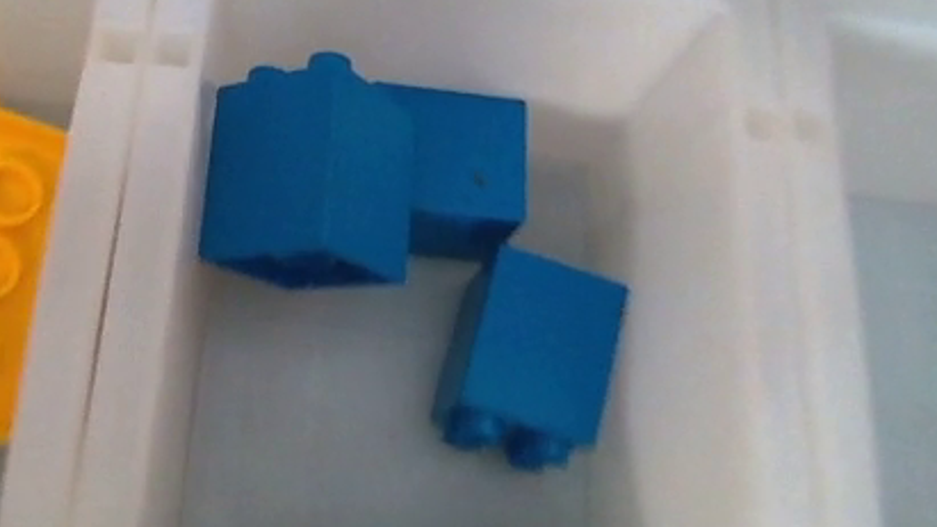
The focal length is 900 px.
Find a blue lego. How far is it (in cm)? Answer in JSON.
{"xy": [534, 338], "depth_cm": 19.8}
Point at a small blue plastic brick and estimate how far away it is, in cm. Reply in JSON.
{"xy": [468, 195], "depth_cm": 20.6}
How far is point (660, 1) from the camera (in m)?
0.178
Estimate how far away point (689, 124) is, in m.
0.187
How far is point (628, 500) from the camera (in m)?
0.197
